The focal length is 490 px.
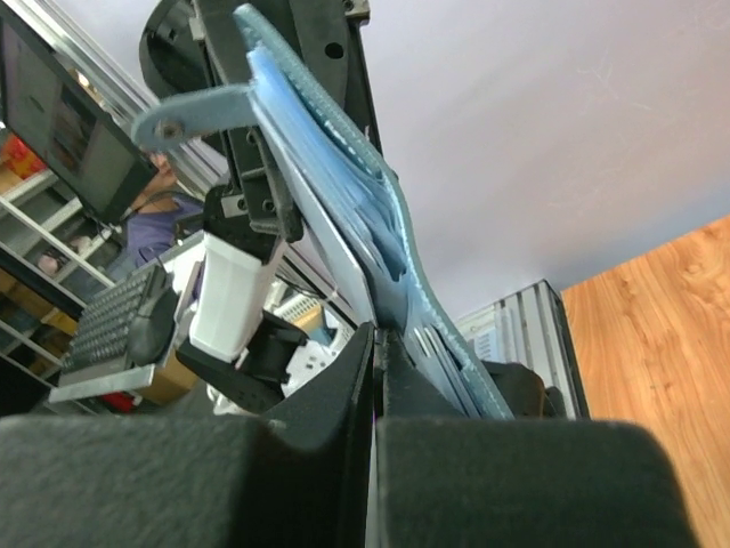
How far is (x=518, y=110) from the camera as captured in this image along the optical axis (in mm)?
604

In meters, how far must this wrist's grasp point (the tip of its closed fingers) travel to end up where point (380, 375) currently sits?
0.05

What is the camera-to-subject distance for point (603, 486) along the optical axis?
1.18 inches

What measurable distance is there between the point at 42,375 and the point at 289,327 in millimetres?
4563

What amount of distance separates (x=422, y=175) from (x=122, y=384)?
1.510ft

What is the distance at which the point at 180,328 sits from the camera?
1.863 feet

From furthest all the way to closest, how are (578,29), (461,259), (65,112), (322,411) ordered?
(461,259)
(65,112)
(578,29)
(322,411)

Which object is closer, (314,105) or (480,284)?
(314,105)

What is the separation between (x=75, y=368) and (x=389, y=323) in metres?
0.79

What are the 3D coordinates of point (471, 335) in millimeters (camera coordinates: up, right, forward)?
(-97, 171, 773)

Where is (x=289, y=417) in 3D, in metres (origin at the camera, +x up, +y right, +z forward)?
(-0.023, -0.012, 0.079)

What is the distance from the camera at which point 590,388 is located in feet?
1.82

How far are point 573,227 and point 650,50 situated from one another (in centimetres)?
24.3

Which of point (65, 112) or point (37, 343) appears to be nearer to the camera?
point (65, 112)

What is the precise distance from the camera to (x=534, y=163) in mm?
640

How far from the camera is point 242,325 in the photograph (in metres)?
0.46

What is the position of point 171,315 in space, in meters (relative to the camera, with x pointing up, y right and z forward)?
(-0.047, -0.219, 0.575)

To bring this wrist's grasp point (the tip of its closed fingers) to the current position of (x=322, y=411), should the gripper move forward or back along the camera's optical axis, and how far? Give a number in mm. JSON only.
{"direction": "back", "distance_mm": 67}

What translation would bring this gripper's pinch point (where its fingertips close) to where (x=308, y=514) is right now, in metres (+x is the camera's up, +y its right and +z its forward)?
(-0.008, -0.011, -0.094)

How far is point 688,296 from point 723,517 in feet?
0.84

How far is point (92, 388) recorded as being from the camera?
677mm

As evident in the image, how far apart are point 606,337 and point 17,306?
483.8 centimetres

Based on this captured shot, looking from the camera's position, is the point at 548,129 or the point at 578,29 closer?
the point at 578,29

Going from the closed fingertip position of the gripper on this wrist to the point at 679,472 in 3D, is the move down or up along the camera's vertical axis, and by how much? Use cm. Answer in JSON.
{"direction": "down", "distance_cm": 16.3}

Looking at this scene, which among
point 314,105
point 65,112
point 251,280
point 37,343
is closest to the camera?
point 314,105

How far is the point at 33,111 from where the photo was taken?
645 mm

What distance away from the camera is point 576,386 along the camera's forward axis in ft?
1.89
